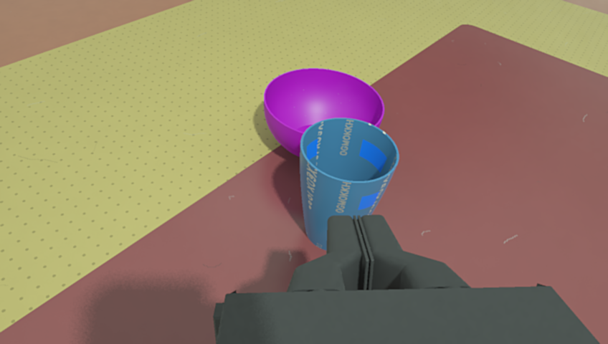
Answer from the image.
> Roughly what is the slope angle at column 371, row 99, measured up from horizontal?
Around 85 deg
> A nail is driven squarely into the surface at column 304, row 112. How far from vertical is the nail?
Around 43 deg
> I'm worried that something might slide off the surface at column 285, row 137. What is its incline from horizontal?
Around 82 deg
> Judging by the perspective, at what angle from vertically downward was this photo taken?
Around 47 deg
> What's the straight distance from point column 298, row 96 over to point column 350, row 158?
Around 4.2 inches
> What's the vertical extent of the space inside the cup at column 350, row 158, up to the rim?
Around 2.7 inches
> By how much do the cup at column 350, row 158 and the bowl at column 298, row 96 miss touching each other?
Around 0.7 inches
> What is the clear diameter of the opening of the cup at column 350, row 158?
Around 2.0 inches
